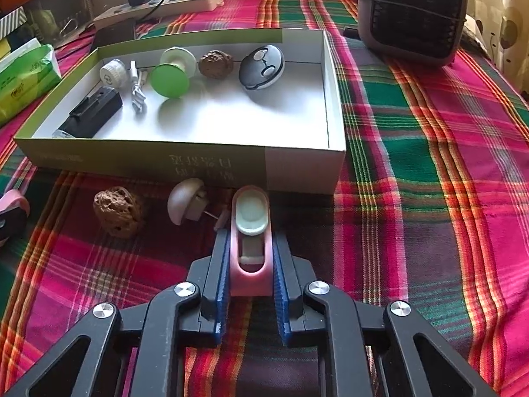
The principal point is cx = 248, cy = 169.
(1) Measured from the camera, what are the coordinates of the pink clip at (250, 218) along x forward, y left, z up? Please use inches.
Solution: (4.4, 0.0, -0.8)
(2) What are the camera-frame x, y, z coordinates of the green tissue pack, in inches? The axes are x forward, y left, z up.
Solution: (9.5, 11.1, 4.7)
